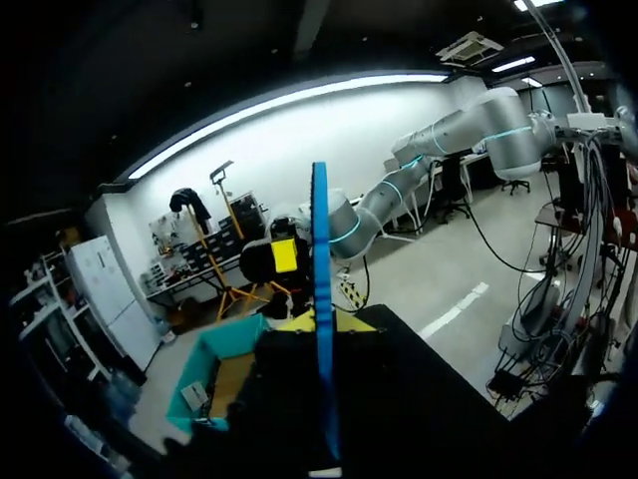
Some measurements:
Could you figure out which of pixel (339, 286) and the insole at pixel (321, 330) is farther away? Farther: pixel (339, 286)
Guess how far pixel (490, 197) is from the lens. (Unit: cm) The depth is 294 centimeters.
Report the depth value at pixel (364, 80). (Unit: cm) Estimated at 262 centimeters.
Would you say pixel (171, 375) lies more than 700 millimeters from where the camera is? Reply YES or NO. YES
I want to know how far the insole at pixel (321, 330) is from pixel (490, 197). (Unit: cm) My estimate is 428 centimeters.
